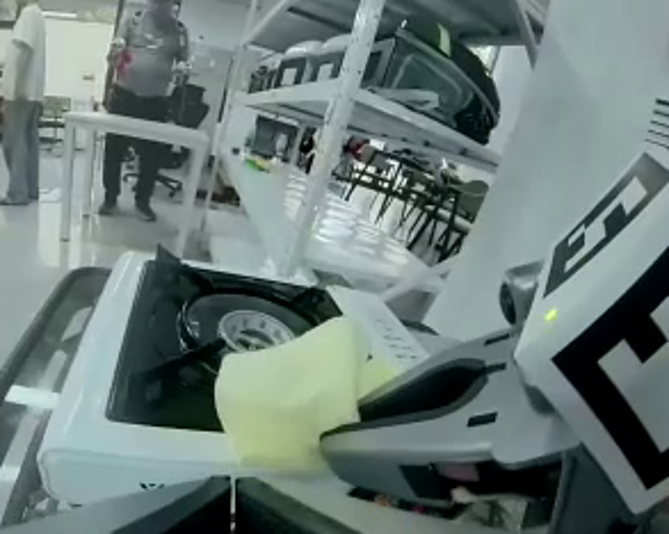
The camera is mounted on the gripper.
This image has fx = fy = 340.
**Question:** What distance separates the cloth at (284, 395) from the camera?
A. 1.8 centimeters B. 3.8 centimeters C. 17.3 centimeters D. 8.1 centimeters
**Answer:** C

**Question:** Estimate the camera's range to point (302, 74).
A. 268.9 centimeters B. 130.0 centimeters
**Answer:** B

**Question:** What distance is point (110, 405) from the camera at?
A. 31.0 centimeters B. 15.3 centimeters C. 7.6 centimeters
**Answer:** B

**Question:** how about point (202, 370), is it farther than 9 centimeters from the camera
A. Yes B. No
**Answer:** A

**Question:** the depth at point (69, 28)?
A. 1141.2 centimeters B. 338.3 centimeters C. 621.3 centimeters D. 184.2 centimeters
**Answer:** B

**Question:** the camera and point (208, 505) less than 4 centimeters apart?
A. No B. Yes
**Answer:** A

